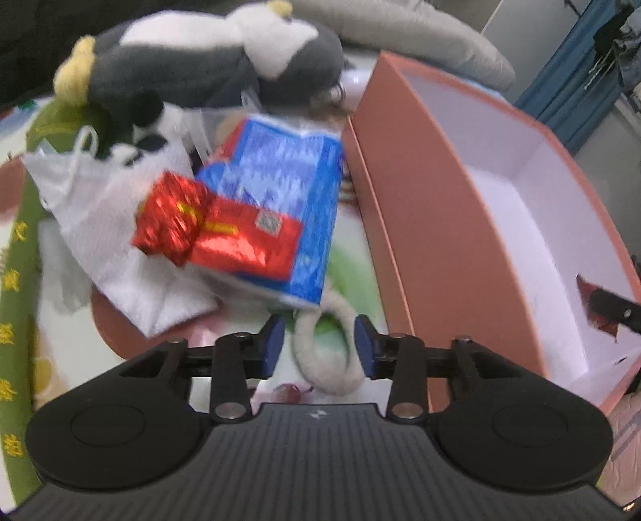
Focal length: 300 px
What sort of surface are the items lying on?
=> They are lying on a pale surface with a colourful printed pattern.
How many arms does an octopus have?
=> An octopus has eight arms.
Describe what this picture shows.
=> A black gripper is held over a cluttered surface with a soft toy, a shiny red packet, a blue packet, a white bag and an open pink box.
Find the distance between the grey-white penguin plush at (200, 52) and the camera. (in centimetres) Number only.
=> 21.0
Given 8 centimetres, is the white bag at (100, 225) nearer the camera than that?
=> No.
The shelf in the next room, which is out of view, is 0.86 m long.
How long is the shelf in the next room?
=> The shelf in the next room is 0.86 m long.
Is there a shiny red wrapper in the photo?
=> Yes, there is.
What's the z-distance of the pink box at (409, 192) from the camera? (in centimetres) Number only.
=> 20.9
